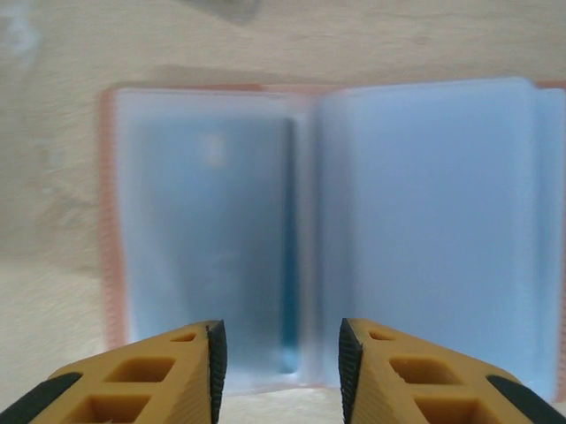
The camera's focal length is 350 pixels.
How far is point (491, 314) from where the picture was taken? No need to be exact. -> Approximately 116 mm
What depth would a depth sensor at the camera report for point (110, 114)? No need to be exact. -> Approximately 124 mm
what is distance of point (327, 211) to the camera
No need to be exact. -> Approximately 119 mm
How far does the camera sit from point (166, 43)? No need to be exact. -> Approximately 121 mm
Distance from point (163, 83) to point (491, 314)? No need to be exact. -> Approximately 138 mm
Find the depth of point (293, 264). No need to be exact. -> Approximately 122 mm
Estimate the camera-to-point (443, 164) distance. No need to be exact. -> Approximately 114 mm
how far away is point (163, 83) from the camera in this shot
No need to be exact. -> Approximately 122 mm
